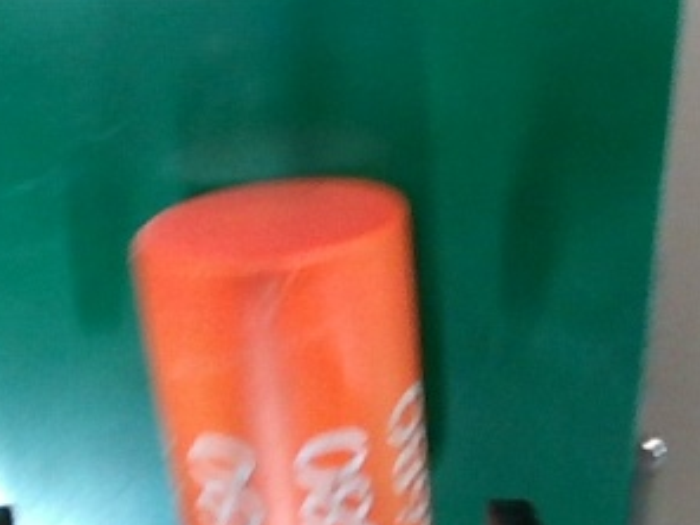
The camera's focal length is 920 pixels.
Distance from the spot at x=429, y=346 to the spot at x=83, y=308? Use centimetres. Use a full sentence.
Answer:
A straight line from the spot at x=83, y=308 to the spot at x=429, y=346 would be 6.8 cm long.
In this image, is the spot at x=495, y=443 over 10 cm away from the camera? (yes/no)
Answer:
yes
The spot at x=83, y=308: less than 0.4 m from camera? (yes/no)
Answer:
yes
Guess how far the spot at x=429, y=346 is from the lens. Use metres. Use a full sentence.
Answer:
Along the camera's viewing axis, the spot at x=429, y=346 is 0.184 m out.
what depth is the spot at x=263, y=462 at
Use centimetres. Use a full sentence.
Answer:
The camera sees the spot at x=263, y=462 at a depth of 15.3 cm.
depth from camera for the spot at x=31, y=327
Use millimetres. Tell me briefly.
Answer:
The depth of the spot at x=31, y=327 is 179 mm.
